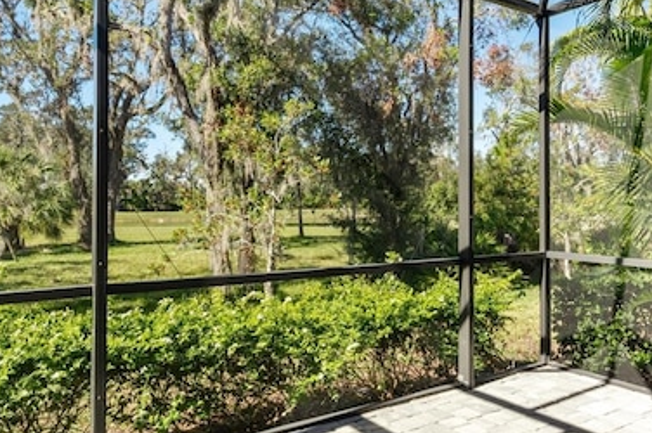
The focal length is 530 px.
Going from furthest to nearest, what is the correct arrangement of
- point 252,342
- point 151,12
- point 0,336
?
point 151,12
point 252,342
point 0,336

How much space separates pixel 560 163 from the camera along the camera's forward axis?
4499mm

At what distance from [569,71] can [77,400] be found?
4276mm

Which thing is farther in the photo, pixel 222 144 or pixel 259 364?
pixel 222 144

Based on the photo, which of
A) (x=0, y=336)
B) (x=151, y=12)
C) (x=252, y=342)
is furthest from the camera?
(x=151, y=12)

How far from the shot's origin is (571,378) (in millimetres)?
4227

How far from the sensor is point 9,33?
11.5 ft

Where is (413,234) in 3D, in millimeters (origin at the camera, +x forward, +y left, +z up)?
(5161, -854, -170)

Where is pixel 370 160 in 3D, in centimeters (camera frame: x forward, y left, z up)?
(496, -42, 53)

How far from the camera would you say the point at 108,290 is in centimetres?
274

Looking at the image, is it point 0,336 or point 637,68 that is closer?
point 0,336

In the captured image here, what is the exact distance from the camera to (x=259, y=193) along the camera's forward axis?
4.48 metres

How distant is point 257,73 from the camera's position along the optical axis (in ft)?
14.5

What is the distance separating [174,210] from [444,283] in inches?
87.1

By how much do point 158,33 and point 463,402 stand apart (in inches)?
140

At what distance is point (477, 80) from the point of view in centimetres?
506

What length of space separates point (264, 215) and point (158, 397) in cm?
181

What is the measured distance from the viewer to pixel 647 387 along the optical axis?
12.8 ft

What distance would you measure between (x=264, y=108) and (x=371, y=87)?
3.63 feet

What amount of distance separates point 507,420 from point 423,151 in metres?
2.65

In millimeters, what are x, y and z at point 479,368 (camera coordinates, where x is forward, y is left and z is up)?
(4408, -1268, -1244)

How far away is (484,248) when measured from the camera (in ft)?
15.8
